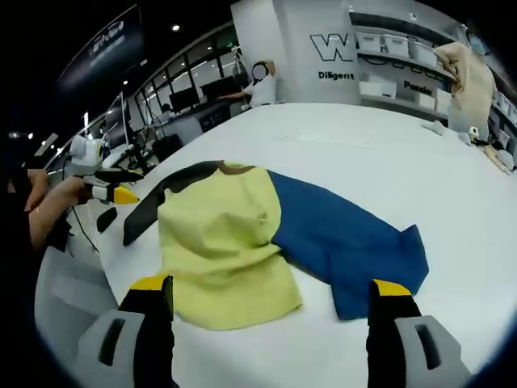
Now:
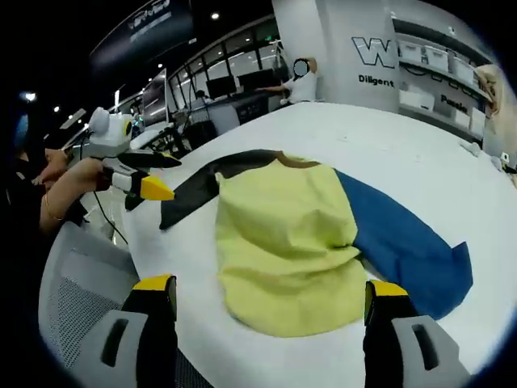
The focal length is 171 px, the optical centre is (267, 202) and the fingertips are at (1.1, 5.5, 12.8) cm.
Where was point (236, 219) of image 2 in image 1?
[170, 229]
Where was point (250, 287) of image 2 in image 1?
[184, 286]
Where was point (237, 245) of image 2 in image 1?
[175, 251]
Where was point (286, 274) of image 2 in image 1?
[205, 273]
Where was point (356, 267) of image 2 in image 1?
[279, 262]
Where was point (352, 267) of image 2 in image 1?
[274, 263]
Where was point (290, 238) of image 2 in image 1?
[205, 241]
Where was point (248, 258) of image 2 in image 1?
[179, 262]
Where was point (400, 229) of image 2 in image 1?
[333, 220]
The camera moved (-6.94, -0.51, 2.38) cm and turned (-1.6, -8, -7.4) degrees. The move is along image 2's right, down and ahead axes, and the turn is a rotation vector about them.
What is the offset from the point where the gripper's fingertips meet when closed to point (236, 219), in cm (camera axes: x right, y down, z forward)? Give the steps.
Match in image 1: (170, 229)
Lens distortion: too large to triangulate
Depth ≈ 19.8 cm
Right of the camera = (x − centre x) × depth ÷ focal length = (236 − 267) × 19.8 ÷ 171 = -3.6 cm
Down from the camera = (y − centre y) × depth ÷ focal length = (219 − 202) × 19.8 ÷ 171 = 2.0 cm
Offset = (right, down, depth) − fingertips = (-3.6, 2.0, 19.8) − (1.1, 5.5, 12.8) = (-4.7, -3.5, 7.0) cm
Is that point where the fingertips would close? no
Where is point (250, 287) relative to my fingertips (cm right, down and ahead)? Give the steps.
Match in image 1: (184, 286)
Lens distortion: too large to triangulate
Depth ≈ 16.4 cm
Right of the camera ≈ -1.8 cm
Down from the camera ≈ 9.0 cm
Offset = (right, down, depth) − fingertips = (-1.8, 9.0, 16.4) − (1.1, 5.5, 12.8) = (-2.9, 3.5, 3.6) cm
Is that point where the fingertips would close? no
